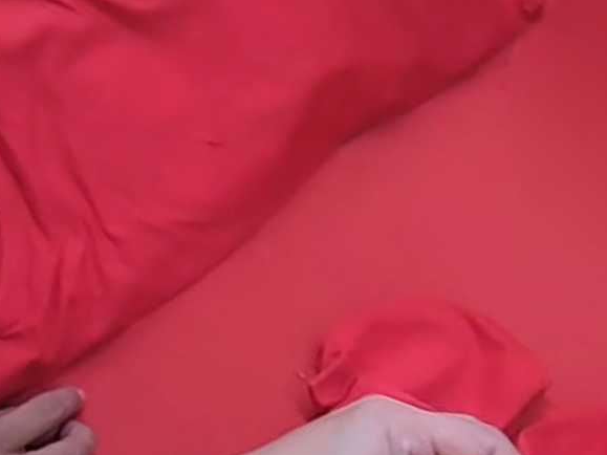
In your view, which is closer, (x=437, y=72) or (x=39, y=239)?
(x=39, y=239)

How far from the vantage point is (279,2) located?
20.64 inches

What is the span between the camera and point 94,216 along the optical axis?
19.20 inches

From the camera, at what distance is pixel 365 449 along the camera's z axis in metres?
0.302

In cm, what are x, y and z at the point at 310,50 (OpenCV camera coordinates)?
(0.3, -11.1, 53.1)

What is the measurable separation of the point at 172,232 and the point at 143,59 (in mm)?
108

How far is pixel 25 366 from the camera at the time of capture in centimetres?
44.7

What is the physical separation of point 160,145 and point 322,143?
10.8 cm

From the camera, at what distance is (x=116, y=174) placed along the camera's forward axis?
49.3cm

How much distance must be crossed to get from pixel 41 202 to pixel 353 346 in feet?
0.646

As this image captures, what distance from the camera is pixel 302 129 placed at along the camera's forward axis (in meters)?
0.533

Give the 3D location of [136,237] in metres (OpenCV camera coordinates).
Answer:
(-0.100, 0.006, 0.491)

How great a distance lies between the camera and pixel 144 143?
0.497m

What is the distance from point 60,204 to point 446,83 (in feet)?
0.912

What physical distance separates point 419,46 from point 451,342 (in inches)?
8.10

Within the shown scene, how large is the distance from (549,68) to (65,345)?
1.272 feet

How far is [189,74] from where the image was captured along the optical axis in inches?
20.00

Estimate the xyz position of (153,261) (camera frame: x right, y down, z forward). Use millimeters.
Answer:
(-90, 20, 492)

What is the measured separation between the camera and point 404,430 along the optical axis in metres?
0.309
